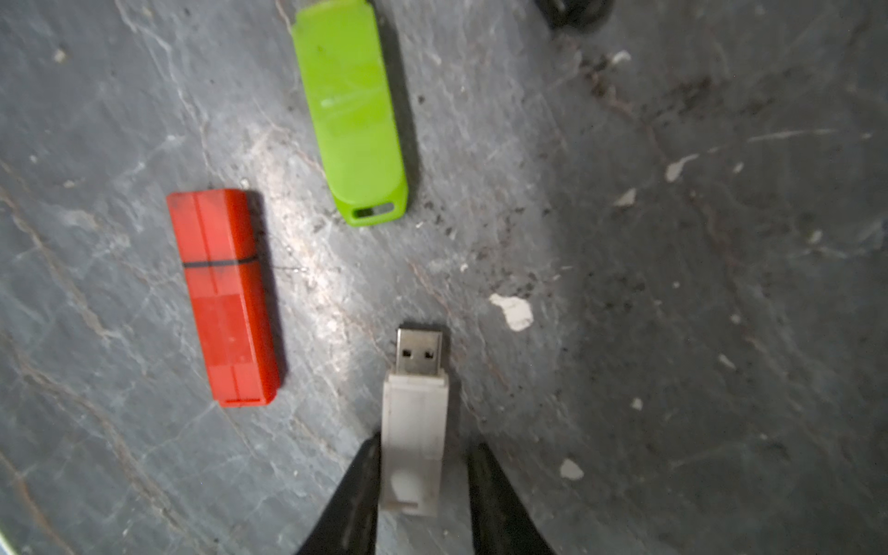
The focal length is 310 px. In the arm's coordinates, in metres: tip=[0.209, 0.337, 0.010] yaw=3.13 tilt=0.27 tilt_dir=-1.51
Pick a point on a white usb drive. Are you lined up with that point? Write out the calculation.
White usb drive: pixel (415, 433)
Spot straight below the gripper: (429, 455)
Gap right in the picture ≈ -0.004 m
Gap up in the picture ≈ 0.012 m
Picture right, in the arm's axes = (cos(yaw), sin(yaw)) = (cos(3.13), sin(3.13)) = (-1.000, 0.012)
Picture up, in the arm's axes = (-sin(yaw), cos(yaw)) = (-0.012, -1.000)
Move = gap right × picture right + gap up × picture up = -0.004 × (-1.000, 0.012) + 0.012 × (-0.012, -1.000) = (0.004, -0.012) m
Target = tip + move = (0.209, 0.337) + (0.004, -0.012) = (0.213, 0.325) m
Distance to move = √(0.004² + (-0.012)²) = 0.013 m
Lined up (within 0.02 m)? 0.013 < 0.02, so yes
